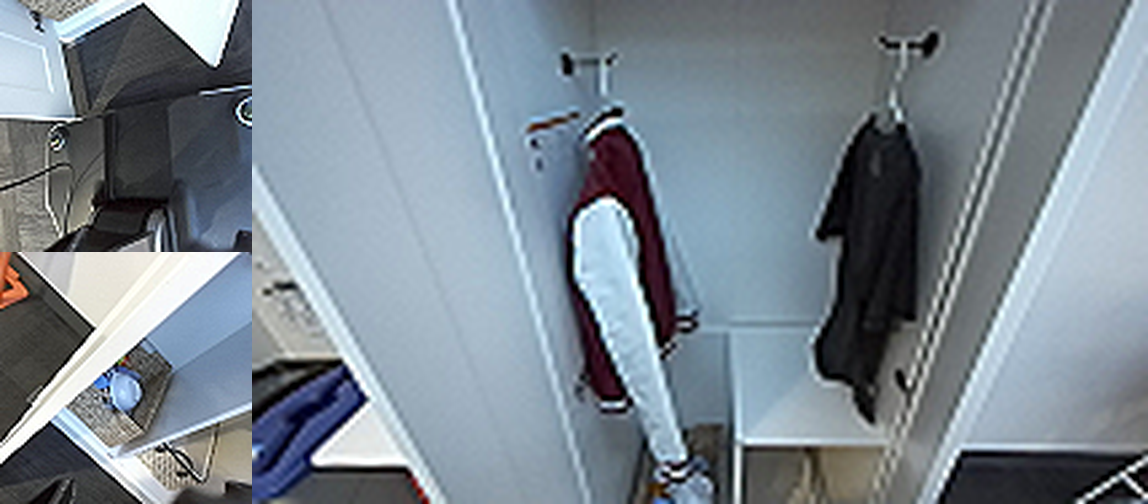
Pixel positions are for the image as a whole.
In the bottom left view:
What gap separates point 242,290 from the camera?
86.4 cm

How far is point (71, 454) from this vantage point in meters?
0.927

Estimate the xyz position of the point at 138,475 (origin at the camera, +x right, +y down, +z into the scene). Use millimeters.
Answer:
(48, 401, 979)

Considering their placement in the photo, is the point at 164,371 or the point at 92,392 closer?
the point at 92,392

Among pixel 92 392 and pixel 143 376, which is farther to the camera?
pixel 143 376

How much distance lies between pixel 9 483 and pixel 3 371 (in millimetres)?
418

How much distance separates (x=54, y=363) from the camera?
1081 millimetres

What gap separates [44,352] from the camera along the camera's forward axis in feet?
3.502

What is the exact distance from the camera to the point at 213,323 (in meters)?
0.962

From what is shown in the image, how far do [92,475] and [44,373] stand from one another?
1.545ft

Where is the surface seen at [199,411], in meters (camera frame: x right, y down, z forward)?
(0.217, 0.100, 0.735)

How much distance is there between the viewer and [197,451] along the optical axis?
109.8 centimetres

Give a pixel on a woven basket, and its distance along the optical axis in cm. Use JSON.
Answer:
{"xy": [151, 400], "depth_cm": 99.5}

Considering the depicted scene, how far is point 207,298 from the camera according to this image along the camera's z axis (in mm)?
918

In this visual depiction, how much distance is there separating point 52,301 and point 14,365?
0.434 meters

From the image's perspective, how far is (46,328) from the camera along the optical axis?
114.4cm

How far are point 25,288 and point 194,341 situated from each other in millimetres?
849
